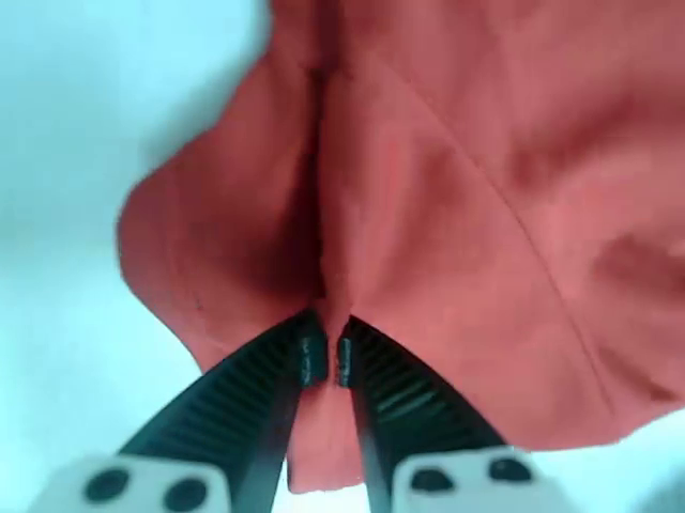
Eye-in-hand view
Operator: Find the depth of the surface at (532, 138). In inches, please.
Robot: approximately 5.3 inches
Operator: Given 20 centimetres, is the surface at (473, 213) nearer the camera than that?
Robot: yes
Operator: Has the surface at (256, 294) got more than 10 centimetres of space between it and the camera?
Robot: yes
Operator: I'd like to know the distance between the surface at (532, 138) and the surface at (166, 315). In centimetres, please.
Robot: approximately 11.7 centimetres
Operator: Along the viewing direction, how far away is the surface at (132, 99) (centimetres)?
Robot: approximately 12.7 centimetres
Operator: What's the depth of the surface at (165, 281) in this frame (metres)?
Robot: approximately 0.139 metres
